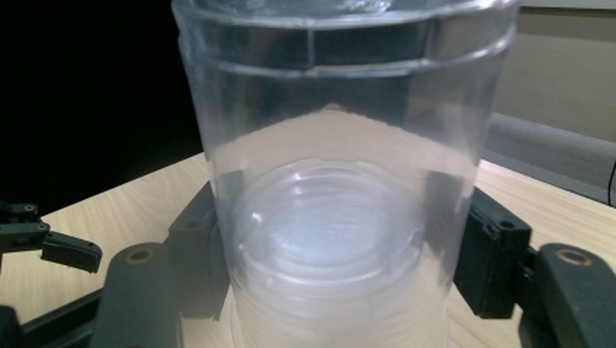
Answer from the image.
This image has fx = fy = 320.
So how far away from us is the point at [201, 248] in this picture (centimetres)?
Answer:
That's 7.1 centimetres.
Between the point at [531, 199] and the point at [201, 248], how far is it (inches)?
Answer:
Roughly 15.1 inches.
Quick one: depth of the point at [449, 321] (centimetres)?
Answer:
Around 23.9 centimetres.
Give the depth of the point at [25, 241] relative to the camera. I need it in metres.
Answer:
Roughly 0.215 metres.
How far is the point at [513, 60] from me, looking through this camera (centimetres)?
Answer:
Approximately 132.4 centimetres.
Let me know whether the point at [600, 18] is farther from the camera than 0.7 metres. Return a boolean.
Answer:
true
